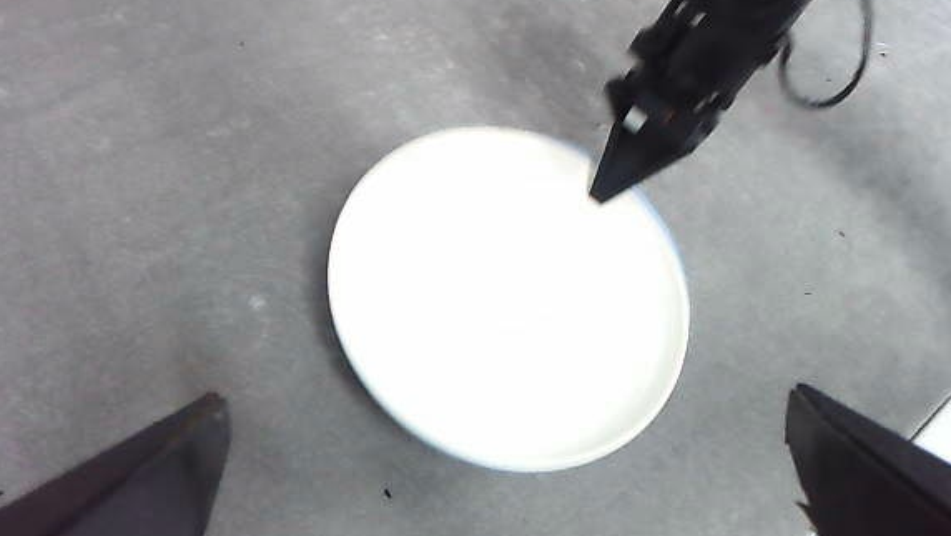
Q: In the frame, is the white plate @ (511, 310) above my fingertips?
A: yes
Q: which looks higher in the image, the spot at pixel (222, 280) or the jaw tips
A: the spot at pixel (222, 280)
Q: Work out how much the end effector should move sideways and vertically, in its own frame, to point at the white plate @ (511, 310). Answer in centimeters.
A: 0.1 to the left, then 13.4 down
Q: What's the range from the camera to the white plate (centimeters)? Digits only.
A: 45.4
